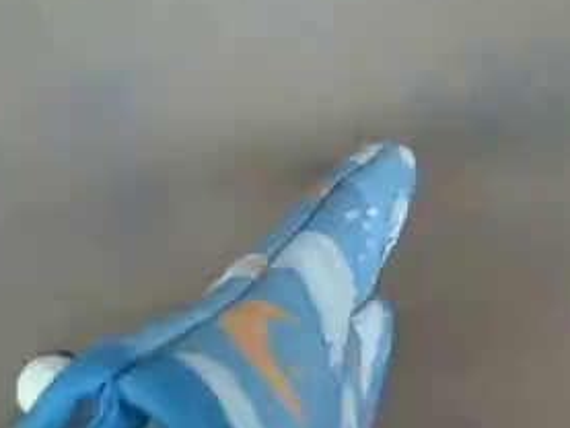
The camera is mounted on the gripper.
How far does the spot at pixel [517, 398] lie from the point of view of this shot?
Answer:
43.0 cm
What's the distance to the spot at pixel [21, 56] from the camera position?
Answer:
39.7 cm
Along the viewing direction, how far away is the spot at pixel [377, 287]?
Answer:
41.8 cm
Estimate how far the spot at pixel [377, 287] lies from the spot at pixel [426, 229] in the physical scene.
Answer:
4.0 cm
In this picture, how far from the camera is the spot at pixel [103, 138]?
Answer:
40.4 cm
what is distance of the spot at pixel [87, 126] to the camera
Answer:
40.3 cm
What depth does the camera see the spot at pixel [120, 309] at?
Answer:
41.9 cm
